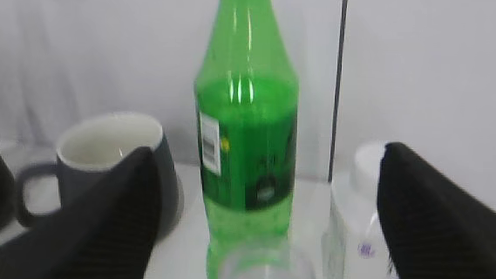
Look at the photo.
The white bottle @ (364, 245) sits 6 inches from the gripper's fingertips.
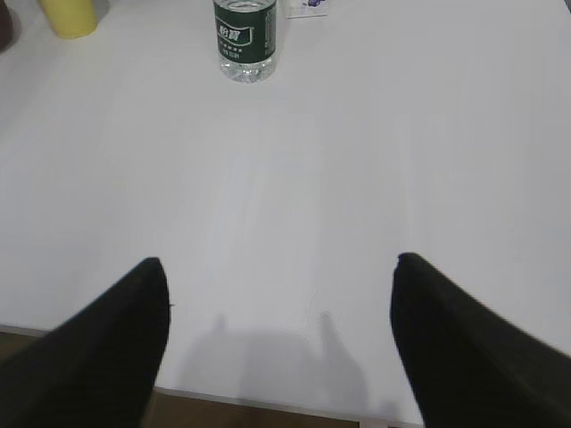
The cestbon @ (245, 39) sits 13 inches from the gripper's fingertips.
